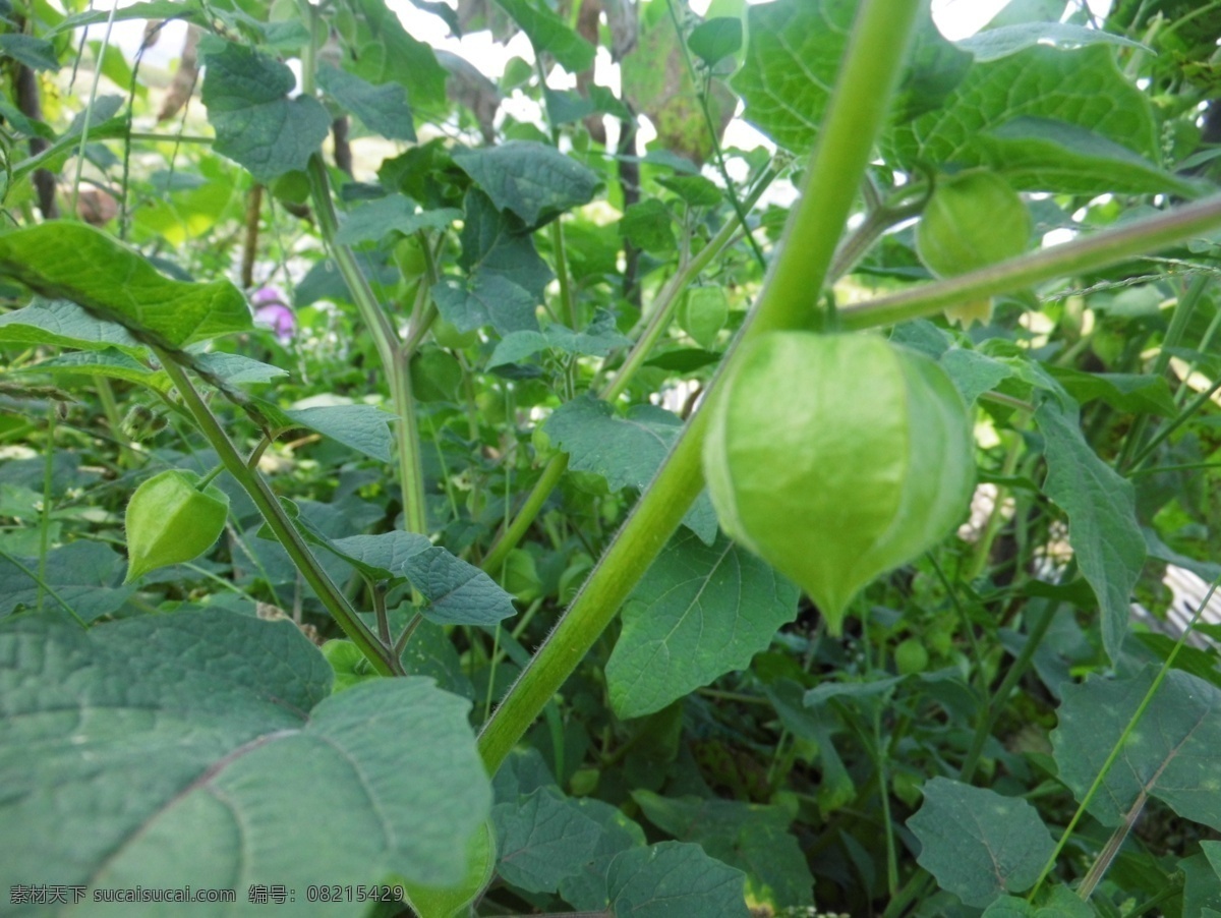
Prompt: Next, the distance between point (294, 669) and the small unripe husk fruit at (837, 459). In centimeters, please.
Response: Estimated: 7.4 cm.

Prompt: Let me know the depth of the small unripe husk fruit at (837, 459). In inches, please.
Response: Looks like 4.5 in.

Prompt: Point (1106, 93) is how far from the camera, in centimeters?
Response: 13.3 cm.

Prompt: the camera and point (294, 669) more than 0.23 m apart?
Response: nope

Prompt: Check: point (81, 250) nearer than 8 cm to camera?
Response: nope

